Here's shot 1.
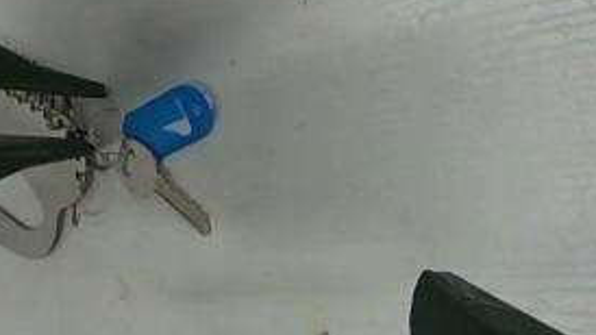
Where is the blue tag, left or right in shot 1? Left
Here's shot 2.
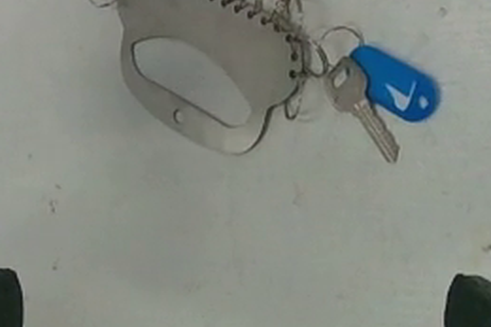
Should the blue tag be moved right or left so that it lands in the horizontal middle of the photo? Left
